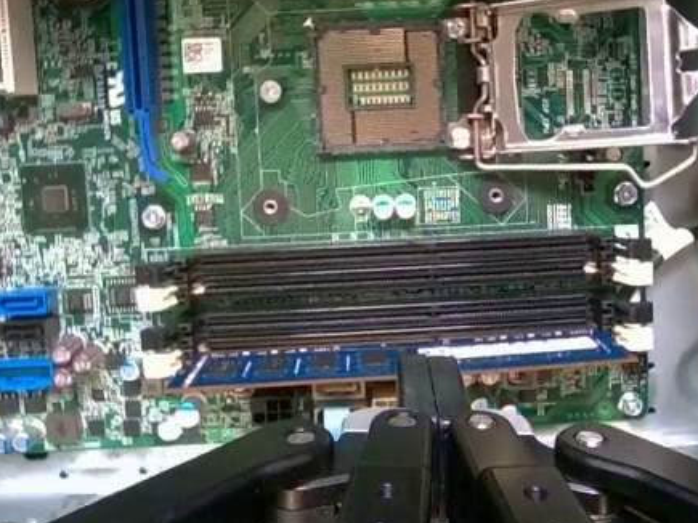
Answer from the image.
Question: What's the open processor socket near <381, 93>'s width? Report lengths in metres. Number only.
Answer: 0.039

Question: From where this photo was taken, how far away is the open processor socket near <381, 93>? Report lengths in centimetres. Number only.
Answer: 20.8

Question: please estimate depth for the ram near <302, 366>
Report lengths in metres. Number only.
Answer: 0.190

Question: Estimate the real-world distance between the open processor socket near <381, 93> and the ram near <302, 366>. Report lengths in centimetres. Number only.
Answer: 8.9

